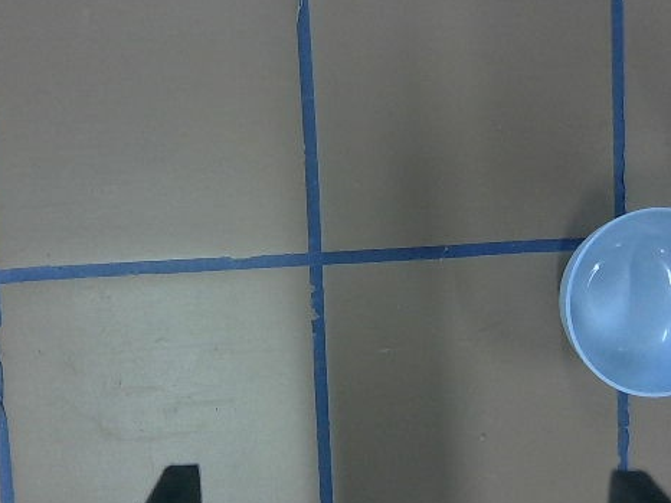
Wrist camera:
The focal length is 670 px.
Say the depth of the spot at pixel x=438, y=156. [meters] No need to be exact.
0.51
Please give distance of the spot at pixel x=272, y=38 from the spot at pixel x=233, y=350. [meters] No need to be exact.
0.24
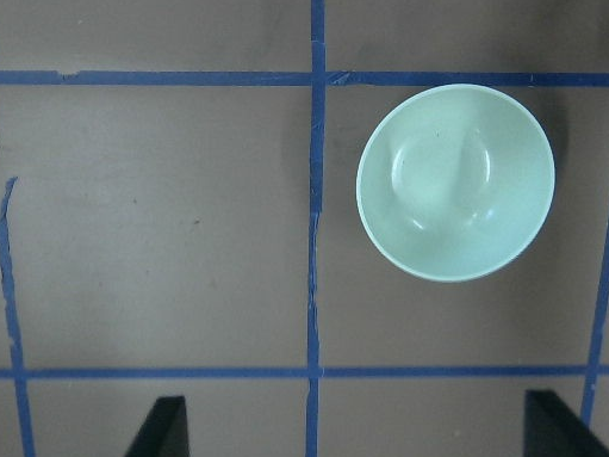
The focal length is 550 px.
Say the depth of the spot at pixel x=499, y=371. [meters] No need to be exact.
0.47
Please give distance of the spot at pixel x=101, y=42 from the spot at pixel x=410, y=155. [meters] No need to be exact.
0.24
